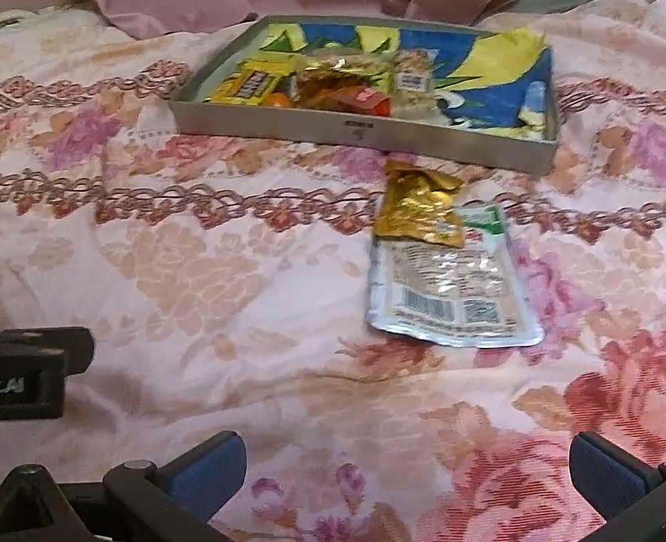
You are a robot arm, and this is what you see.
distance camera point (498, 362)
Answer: Roughly 26.3 cm
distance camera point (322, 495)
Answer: Roughly 22.0 cm
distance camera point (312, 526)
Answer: Roughly 20.8 cm
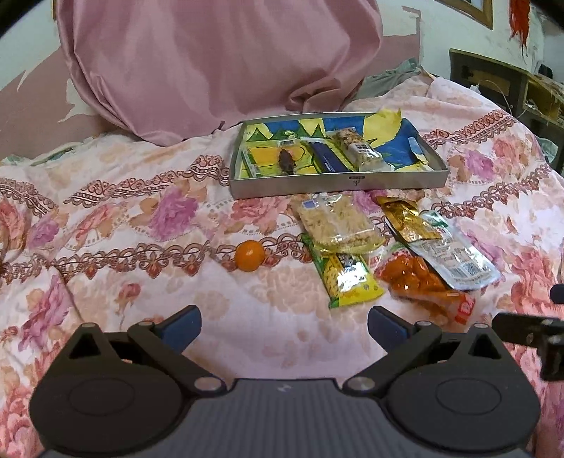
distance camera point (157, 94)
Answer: Roughly 56.3 cm
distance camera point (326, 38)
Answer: Roughly 53.5 cm
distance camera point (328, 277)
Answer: Roughly 26.6 cm
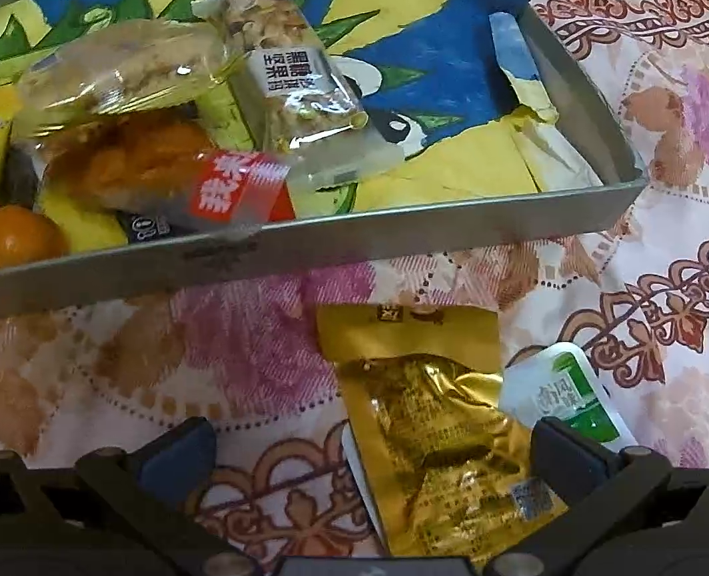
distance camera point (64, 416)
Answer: Roughly 14.5 cm
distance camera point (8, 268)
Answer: Roughly 13.5 cm
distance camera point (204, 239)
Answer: Roughly 14.6 cm
